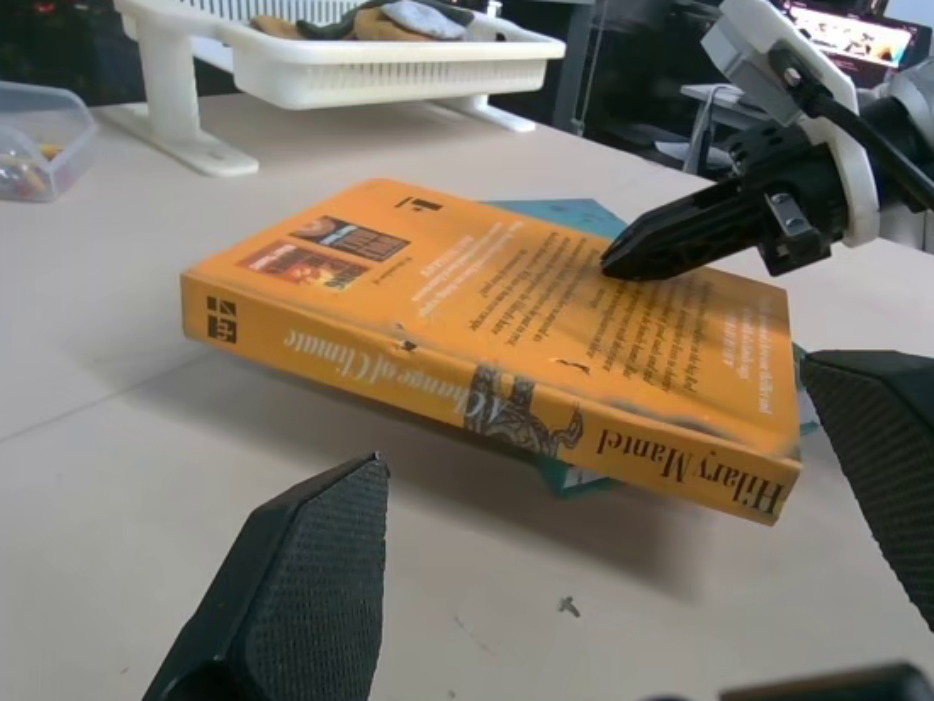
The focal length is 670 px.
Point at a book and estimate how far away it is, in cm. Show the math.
Pixel: (469, 314)
Edge pixels: (236, 246), (797, 413)
Apparent size = sqrt((797 - 236)^2 + (413 - 246)^2) = 585 px
Physical size ≈ 23.2 cm
Depth = focal length * physical size / apparent size = 670 * 23.2 / 585 = 26.6 cm
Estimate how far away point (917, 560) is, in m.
0.08
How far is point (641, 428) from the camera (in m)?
0.23
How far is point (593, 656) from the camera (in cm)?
22.0
